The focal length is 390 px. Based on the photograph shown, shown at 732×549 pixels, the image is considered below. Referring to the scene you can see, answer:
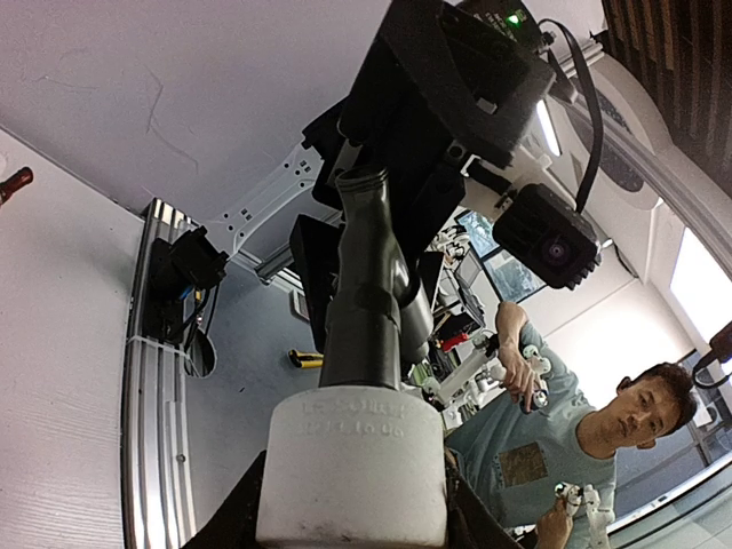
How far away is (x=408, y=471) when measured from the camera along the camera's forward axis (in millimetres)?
58

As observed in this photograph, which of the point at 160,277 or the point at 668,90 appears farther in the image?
the point at 668,90

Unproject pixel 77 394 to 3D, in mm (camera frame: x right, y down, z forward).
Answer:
(-343, 156, 378)

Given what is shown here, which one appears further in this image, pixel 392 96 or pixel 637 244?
pixel 637 244

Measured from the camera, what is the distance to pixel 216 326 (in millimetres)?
666

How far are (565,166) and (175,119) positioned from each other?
512.7 centimetres

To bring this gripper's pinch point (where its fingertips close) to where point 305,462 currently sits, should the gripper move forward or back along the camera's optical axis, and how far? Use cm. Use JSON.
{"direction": "back", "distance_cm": 3.5}

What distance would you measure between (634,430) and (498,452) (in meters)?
0.38

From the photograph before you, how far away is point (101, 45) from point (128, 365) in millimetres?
477

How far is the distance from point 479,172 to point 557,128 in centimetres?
472.5

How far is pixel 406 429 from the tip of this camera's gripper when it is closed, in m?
0.04

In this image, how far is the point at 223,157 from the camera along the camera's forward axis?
0.65m

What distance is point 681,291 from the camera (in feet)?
10.21

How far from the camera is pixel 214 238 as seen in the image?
1.697 ft

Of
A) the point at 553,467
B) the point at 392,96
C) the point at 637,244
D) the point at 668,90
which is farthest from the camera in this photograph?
the point at 637,244

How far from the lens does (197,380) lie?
21.94 inches

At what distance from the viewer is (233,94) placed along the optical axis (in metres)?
0.57

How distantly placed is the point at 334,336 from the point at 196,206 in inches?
27.96

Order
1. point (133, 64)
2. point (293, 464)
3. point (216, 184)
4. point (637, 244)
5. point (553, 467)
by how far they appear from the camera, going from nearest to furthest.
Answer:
point (293, 464) < point (133, 64) < point (216, 184) < point (553, 467) < point (637, 244)

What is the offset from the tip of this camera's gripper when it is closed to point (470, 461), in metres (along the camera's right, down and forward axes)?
(0.330, 0.507, 0.903)

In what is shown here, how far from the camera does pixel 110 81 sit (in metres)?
0.48

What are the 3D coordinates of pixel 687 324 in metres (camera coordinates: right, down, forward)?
(3.705, 0.632, 3.219)

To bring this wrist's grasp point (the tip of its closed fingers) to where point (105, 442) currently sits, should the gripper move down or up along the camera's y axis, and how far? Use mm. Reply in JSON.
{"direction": "down", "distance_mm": 161}

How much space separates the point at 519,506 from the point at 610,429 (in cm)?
32.2

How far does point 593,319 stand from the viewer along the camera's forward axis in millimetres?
4143

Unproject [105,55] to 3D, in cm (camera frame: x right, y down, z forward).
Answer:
(-38.1, -32.3, 44.7)
